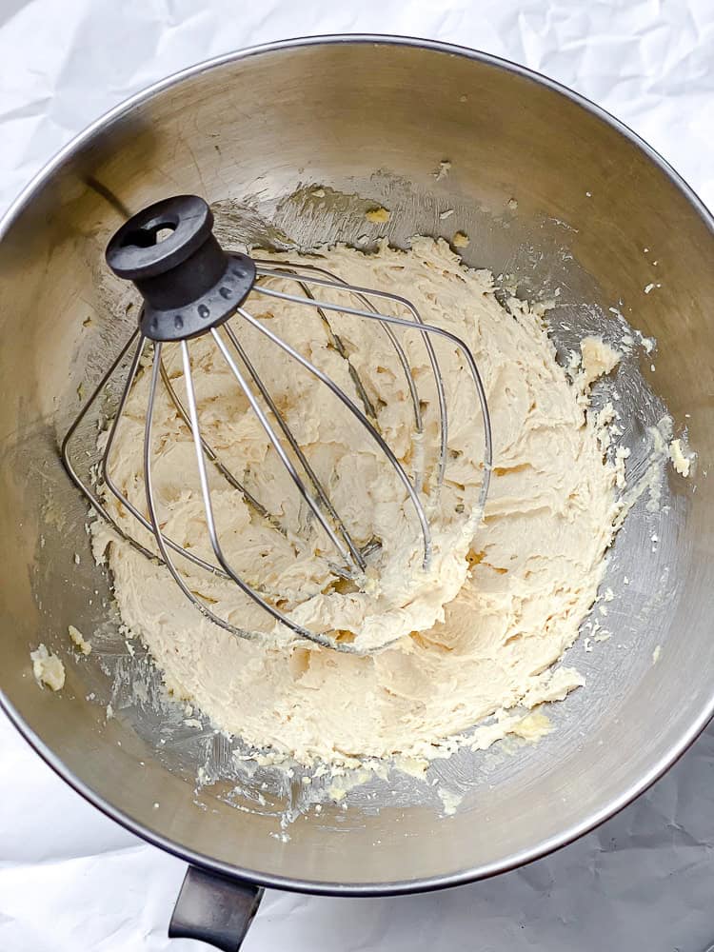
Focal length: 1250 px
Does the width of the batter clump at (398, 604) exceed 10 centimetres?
yes
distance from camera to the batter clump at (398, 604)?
39.1 centimetres
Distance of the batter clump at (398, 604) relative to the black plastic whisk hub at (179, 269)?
14.0 centimetres
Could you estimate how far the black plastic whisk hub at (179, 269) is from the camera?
30.0 centimetres
